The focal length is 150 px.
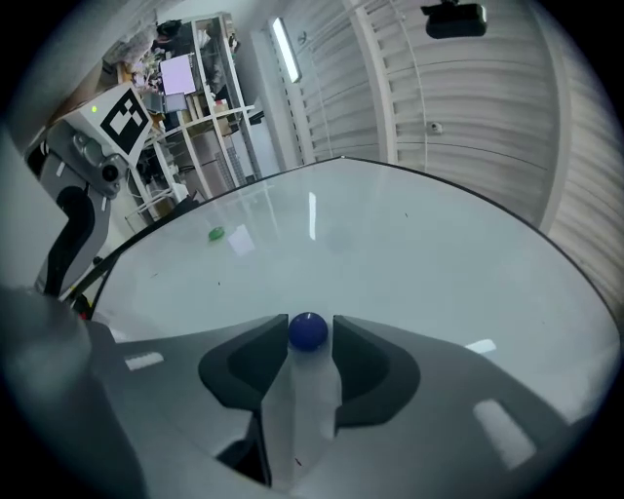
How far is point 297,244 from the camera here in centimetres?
18.4

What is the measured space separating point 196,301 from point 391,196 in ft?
1.134

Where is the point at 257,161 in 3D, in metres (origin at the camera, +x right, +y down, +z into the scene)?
(-0.856, -1.363, 2.070)

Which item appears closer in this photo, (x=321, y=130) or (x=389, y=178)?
(x=389, y=178)

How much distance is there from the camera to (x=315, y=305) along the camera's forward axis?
0.436ft

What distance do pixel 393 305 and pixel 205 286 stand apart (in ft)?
0.656

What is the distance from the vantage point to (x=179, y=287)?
0.150m

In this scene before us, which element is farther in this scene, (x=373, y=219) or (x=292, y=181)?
(x=292, y=181)

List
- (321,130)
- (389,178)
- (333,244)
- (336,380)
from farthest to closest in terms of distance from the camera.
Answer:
(321,130), (389,178), (333,244), (336,380)

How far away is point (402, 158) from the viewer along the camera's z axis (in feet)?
4.305

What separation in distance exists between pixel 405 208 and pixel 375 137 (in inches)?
70.11

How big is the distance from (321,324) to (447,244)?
18.9 centimetres

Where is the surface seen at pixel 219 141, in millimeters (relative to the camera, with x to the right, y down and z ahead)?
(-1234, -1415, 1536)

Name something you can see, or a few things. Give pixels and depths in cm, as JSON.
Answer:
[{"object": "whiteboard", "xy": [409, 243], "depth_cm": 16.5}, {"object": "blue magnet", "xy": [309, 332], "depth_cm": 10.7}]

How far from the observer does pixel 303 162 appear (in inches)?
104.63

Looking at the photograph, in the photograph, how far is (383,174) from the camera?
354 mm

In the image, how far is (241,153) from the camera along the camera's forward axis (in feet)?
9.322

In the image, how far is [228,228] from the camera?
23.6cm
